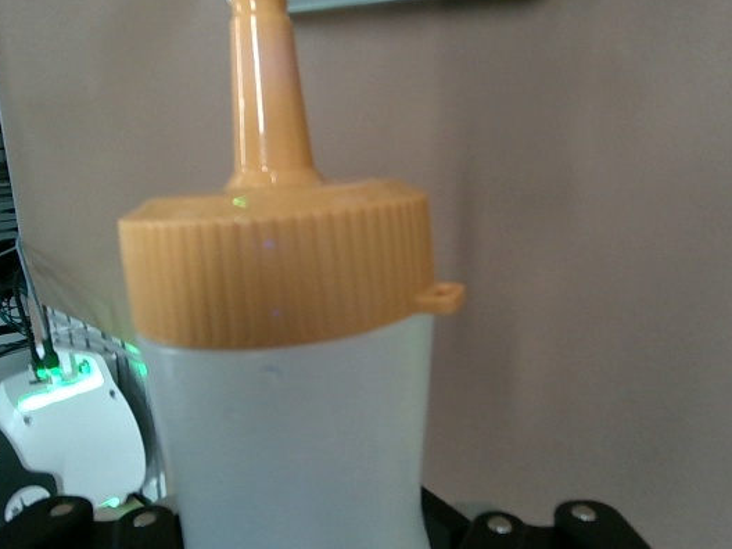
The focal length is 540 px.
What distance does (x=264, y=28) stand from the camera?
0.346ft

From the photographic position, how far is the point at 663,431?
0.255 m

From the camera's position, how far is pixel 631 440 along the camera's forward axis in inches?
10.45

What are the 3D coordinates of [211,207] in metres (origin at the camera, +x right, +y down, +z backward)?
(-0.027, -0.012, -0.095)

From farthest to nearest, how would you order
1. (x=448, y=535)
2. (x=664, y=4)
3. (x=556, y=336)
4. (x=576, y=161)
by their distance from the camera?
(x=556, y=336) > (x=576, y=161) > (x=664, y=4) > (x=448, y=535)

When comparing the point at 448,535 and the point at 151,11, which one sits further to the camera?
the point at 151,11

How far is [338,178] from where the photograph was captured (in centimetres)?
34.1

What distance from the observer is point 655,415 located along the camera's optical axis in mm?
256

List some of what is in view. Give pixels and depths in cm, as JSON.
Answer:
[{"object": "sauce", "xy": [290, 395], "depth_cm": 10.4}]

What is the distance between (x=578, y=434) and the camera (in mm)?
281

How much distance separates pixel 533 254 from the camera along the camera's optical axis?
0.276m

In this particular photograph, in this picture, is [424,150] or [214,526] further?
[424,150]

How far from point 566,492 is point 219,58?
360 millimetres

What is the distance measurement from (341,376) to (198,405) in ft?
0.094

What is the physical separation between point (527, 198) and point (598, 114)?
5.1 cm

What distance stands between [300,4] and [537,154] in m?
0.155

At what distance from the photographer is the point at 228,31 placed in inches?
14.67

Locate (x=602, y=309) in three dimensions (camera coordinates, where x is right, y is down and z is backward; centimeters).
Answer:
(11.6, 1.7, -26.0)
